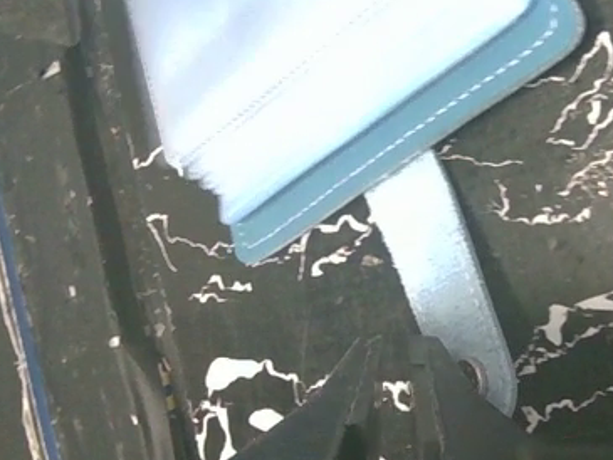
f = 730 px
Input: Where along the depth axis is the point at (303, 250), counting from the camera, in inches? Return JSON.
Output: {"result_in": 7.2}
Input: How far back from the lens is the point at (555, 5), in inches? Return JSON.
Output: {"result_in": 4.7}
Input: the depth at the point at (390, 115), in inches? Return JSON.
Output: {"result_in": 5.6}
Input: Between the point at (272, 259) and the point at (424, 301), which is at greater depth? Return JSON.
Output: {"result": "point at (272, 259)"}
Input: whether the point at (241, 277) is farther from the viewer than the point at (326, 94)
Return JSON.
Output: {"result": true}
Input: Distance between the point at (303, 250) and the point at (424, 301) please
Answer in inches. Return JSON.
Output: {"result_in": 1.6}
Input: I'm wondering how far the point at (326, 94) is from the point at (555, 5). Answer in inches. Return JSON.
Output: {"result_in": 1.9}
